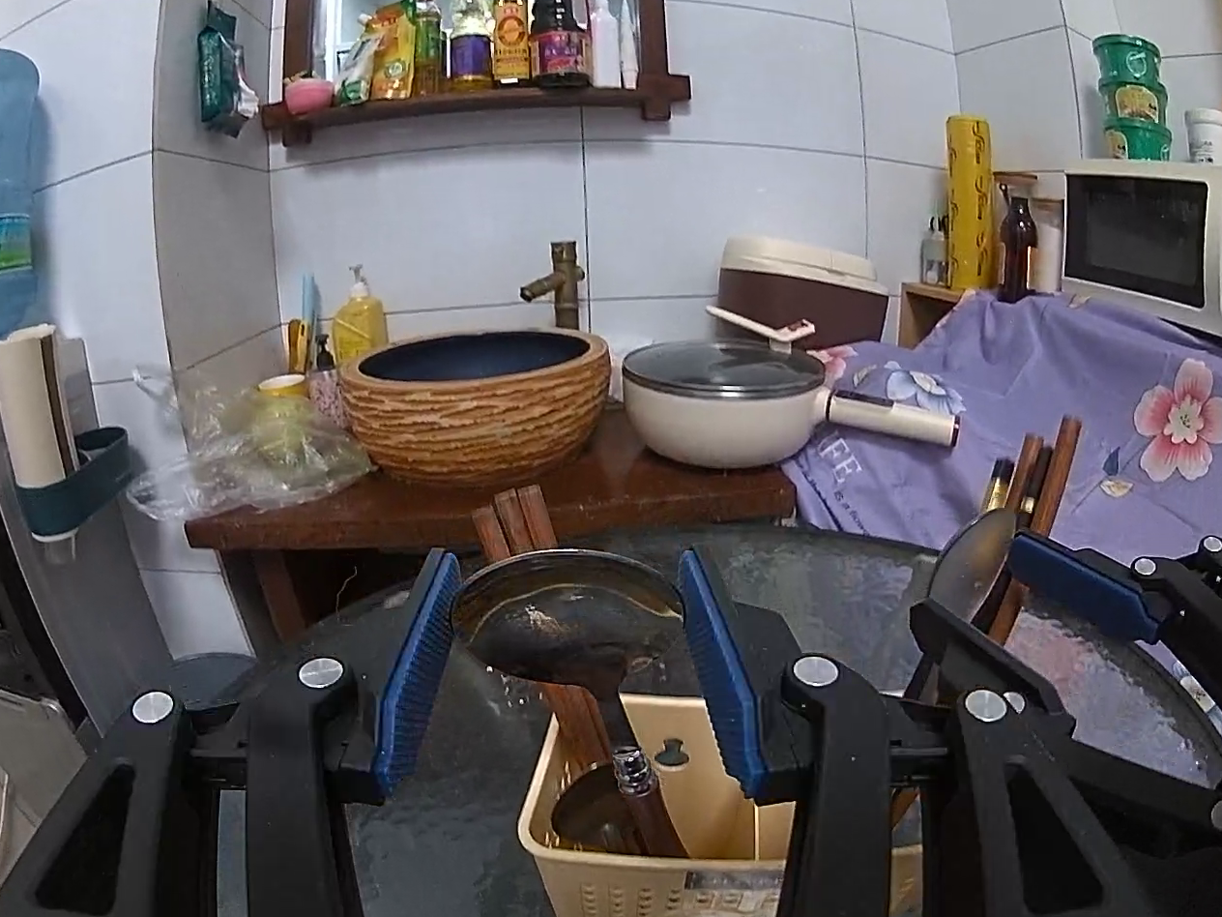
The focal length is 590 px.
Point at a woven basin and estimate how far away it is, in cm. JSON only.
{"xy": [478, 404], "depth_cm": 67.3}
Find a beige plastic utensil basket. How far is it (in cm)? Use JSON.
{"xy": [661, 907], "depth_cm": 13.5}
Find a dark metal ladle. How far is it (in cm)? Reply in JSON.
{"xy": [565, 622], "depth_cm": 11.6}
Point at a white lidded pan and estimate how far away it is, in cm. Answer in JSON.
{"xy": [719, 404], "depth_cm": 69.0}
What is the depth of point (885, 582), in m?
0.487
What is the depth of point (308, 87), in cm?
83.5
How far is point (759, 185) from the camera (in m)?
1.056
